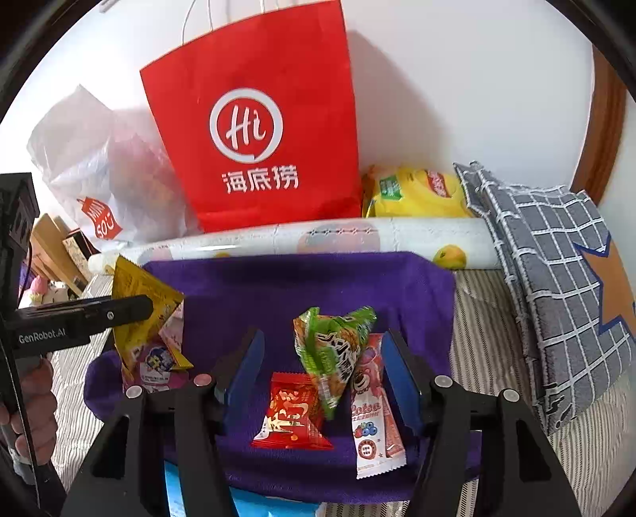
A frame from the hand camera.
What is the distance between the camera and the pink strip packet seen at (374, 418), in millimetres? 131 millimetres
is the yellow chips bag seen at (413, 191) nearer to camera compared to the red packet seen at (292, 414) no
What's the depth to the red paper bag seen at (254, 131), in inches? 8.3 inches
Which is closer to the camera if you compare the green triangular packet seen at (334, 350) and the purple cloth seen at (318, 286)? the green triangular packet
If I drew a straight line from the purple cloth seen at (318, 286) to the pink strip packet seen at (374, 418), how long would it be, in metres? 0.141 metres
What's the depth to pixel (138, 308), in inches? 5.4 inches
